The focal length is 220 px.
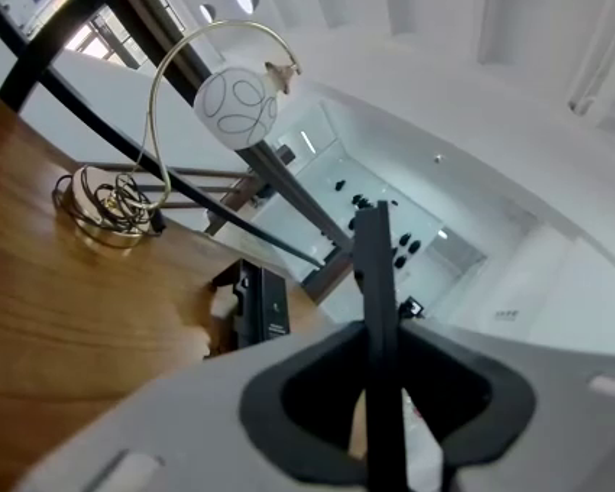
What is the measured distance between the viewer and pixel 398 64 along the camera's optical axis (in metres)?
2.100

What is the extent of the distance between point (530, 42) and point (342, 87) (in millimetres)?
2424

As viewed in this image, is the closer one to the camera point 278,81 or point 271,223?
point 278,81

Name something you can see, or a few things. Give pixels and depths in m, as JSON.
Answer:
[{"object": "handset", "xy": [259, 304], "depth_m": 0.418}]

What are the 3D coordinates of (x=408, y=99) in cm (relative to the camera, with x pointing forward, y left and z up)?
(184.6, -101.6, 159.3)

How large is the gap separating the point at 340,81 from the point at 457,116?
5.484 ft

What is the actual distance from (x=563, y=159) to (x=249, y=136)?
2.347 meters

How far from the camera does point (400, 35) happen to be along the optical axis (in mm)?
2314

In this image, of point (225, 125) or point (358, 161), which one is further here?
point (358, 161)

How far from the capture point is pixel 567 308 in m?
0.802

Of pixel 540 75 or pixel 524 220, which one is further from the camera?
pixel 524 220

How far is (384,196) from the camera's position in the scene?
3.927 m

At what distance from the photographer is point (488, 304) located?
2.220 meters

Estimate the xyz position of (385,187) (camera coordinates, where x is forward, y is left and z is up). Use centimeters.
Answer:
(395.2, -149.3, 114.4)

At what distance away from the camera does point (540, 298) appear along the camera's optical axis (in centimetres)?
111.9

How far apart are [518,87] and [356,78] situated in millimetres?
2042

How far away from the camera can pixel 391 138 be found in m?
3.717

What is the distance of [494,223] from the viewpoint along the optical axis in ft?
9.122
